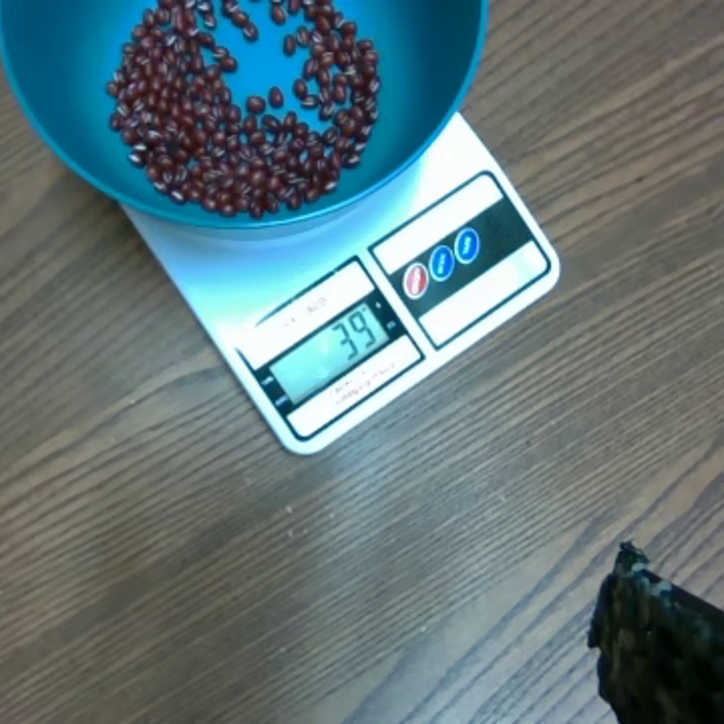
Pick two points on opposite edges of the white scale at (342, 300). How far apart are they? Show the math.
Physical size ~ 15.1 cm
Opposite edges: (212, 337), (488, 152)
Apparent size = sqrt((488 - 212)**2 + (337 - 152)**2) = 332 px
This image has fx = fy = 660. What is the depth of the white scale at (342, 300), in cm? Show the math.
Distance = focal length * physical size / apparent size = 660 * 15.1 / 332 = 30.0 cm
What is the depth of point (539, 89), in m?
0.33
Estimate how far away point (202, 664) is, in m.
0.29
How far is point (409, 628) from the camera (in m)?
0.29
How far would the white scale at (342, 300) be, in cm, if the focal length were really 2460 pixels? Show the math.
Distance = focal length * physical size / apparent size = 2460 * 15.1 / 332 = 111.9 cm
